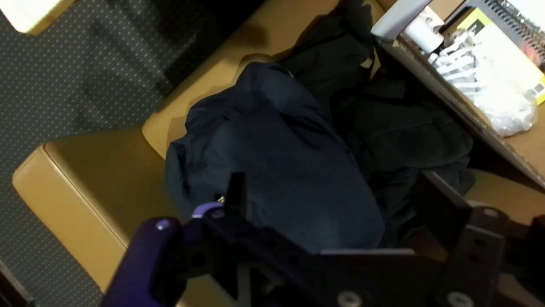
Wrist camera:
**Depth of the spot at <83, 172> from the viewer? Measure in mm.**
528 mm

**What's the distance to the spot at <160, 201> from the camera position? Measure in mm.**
640 mm

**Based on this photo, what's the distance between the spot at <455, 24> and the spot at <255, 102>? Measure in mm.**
381 mm

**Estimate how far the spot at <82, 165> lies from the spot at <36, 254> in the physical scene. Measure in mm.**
1259 mm

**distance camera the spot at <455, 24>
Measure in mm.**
553 mm

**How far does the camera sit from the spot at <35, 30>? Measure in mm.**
411 mm

